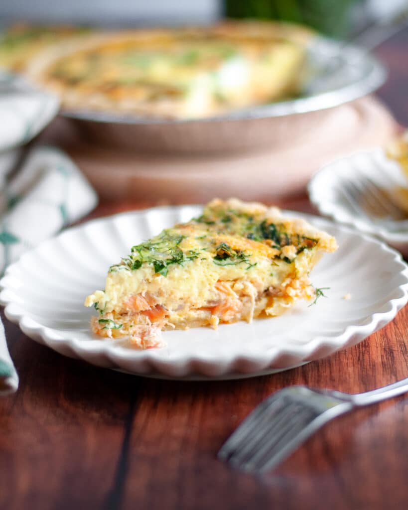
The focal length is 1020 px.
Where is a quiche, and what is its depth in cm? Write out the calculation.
Pixel: (177, 69)
Edges: (34, 78), (303, 60)
Size in the image = √((303 - 34)² + (78 - 60)²) = 270 px
Physical size ≈ 22.5 cm
Distance = focal length × physical size / size in the image = 1020 × 22.5 / 270 = 85.0 cm
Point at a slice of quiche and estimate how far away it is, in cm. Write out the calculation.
Pixel: (209, 272)
Edges: (86, 305), (334, 237)
Size in the image = √((334 - 86)² + (305 - 237)²) = 257 px
Physical size ≈ 11.5 cm
Distance = focal length × physical size / size in the image = 1020 × 11.5 / 257 = 45.6 cm
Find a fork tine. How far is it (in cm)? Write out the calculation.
Pixel: (282, 444)
Edges: (244, 470), (318, 414)
Size in the image = √((318 - 244)² + (470 - 414)²) = 93 px
Physical size ≈ 3.4 cm
Distance = focal length × physical size / size in the image = 1020 × 3.4 / 93 = 37.3 cm
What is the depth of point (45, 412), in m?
0.41
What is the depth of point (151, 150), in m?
0.65
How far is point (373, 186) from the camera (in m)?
0.60
